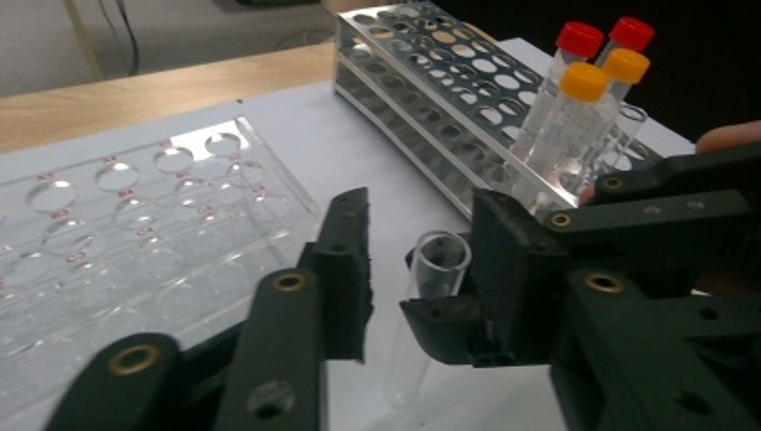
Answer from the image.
need width of the orange cap at (586, 78)
[inches] Tell me briefly.

From the image, the width of the orange cap at (586, 78) is estimated at 0.7 inches.

How wide does the hand have to open to take the red cap at (580, 40) (inches)? Tell me briefly.

Width-wise, the red cap at (580, 40) comes in at 0.8 inches.

